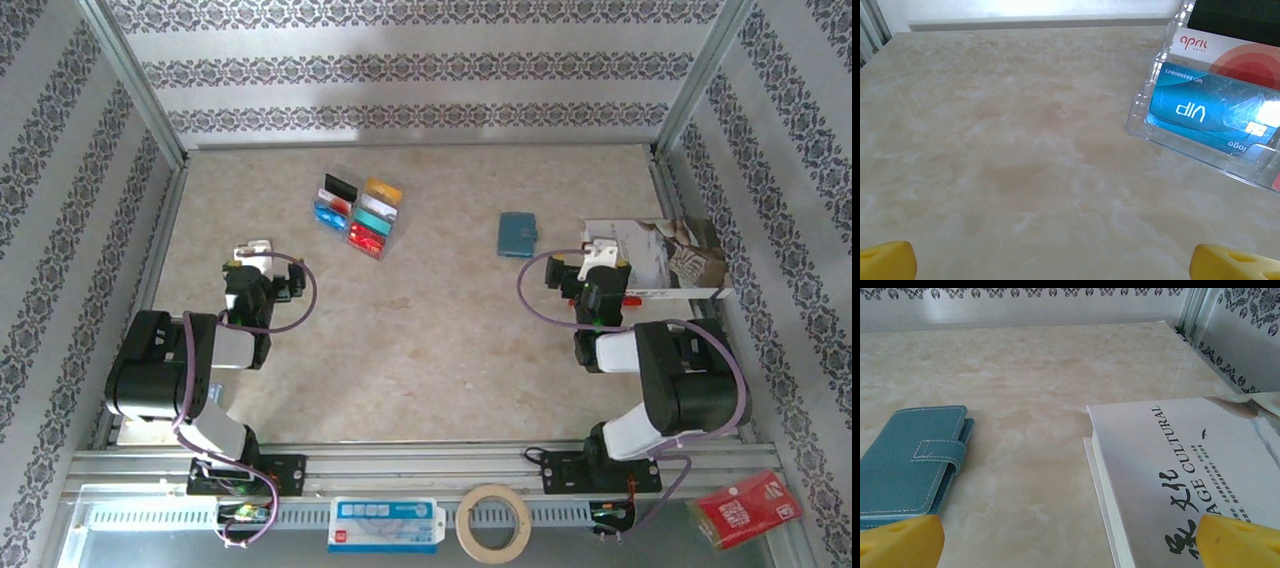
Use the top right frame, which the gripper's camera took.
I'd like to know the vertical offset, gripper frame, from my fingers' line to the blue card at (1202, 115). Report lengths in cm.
up: 0.9 centimetres
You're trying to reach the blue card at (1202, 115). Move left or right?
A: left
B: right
B: right
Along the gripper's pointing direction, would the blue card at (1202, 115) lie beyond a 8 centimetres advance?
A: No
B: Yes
B: Yes
